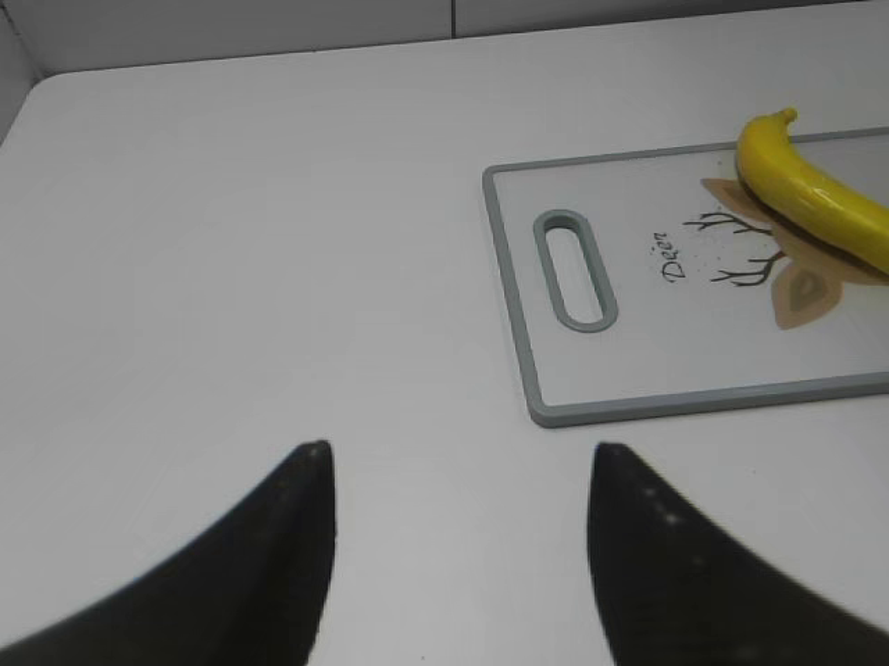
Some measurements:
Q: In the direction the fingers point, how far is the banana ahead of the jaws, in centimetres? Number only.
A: 32.7
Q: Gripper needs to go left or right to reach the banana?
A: right
